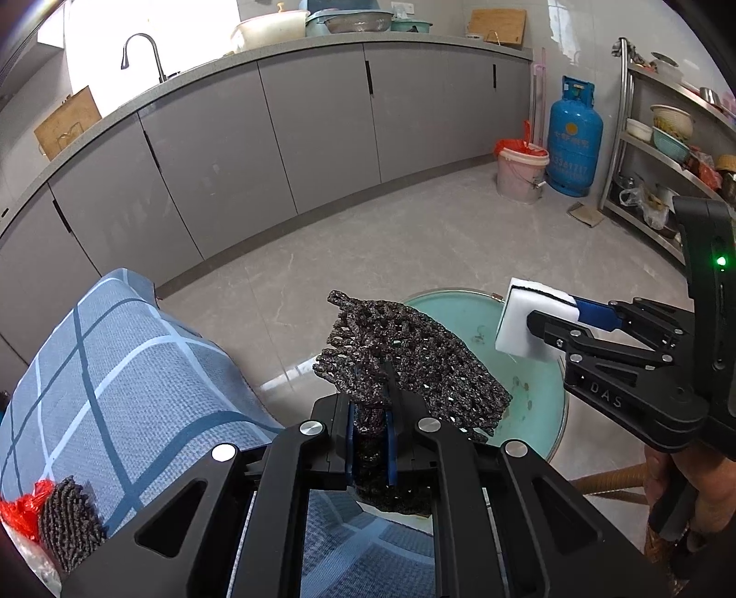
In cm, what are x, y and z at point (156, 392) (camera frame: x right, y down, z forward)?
(-14.0, 6.1, 14.7)

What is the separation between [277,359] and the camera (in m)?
0.756

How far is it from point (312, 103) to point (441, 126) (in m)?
0.659

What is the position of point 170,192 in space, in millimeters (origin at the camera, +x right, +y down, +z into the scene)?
(-669, -379, 759)

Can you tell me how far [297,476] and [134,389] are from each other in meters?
0.179

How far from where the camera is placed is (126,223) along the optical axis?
71.4 cm

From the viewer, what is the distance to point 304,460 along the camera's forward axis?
0.066 meters

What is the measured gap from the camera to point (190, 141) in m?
0.695

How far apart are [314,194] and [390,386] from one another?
1.110m

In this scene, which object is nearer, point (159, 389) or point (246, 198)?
point (159, 389)

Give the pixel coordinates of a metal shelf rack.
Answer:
[648, 148]

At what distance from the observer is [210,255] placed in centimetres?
100.2

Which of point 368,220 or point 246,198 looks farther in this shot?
point 368,220

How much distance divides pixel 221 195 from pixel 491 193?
47.49 inches

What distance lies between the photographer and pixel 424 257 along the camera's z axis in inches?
37.97

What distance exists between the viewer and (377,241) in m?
1.051

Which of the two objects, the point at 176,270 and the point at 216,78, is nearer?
the point at 216,78

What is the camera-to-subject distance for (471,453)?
0.062m
